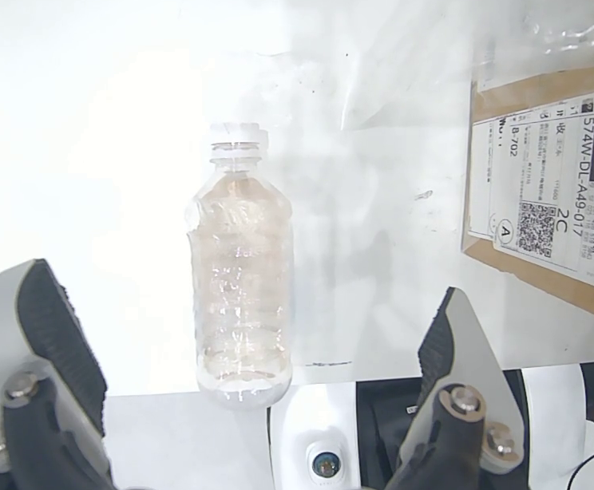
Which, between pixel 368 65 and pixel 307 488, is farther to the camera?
pixel 307 488

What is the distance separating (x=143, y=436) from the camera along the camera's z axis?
38.57 inches

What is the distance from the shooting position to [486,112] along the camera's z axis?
0.257 m

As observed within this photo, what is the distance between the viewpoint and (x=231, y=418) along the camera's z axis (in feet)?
3.298

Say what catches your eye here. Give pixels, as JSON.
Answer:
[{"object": "clear empty plastic bottle", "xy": [241, 271]}]

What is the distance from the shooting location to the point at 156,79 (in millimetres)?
247

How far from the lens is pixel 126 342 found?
0.285m

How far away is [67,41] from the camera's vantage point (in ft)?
0.769

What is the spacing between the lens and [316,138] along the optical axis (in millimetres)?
269

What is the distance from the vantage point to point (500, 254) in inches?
9.83

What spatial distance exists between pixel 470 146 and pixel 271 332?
0.187 m

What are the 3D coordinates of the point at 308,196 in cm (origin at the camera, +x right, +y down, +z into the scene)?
(0.8, -3.4, 27.8)

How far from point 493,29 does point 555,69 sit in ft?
0.246

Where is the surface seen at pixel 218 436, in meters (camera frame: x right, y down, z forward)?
(-0.217, 0.536, 1.008)

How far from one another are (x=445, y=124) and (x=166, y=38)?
0.638 feet

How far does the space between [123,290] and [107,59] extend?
0.160m

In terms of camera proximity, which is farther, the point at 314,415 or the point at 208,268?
the point at 314,415

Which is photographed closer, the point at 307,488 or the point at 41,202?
the point at 41,202
